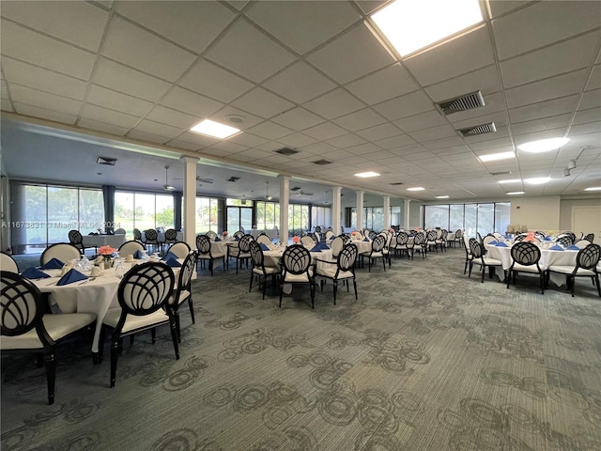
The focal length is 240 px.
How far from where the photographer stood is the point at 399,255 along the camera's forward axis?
9891mm

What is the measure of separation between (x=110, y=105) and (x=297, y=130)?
8.58 ft

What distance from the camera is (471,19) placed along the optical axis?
180 centimetres

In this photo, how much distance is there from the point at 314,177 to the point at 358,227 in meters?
3.86

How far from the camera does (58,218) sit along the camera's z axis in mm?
10492

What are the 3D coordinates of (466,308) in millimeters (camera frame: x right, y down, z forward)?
(2646, 1327, 3879)

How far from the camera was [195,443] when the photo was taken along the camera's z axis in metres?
1.50

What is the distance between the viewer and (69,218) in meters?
10.7

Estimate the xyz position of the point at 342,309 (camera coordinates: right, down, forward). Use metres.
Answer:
(0.65, 1.30, 3.77)

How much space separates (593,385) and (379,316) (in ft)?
6.48

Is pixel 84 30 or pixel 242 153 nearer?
pixel 84 30

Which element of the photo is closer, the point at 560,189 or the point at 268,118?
the point at 268,118

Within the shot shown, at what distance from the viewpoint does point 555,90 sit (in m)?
2.71

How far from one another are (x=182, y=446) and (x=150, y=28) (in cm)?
297

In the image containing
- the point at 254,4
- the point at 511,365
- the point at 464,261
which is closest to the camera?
the point at 254,4

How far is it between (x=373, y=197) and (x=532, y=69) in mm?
15300

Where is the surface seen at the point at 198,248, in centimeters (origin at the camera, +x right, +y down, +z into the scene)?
(-274, 62, 654)

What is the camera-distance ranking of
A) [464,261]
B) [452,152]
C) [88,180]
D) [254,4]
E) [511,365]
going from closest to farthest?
[254,4] < [511,365] < [452,152] < [464,261] < [88,180]

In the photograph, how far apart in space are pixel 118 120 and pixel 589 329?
7144 mm

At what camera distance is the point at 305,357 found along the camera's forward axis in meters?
2.45

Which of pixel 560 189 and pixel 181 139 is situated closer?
pixel 181 139

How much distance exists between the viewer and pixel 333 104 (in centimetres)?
316

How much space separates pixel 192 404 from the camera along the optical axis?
1821mm
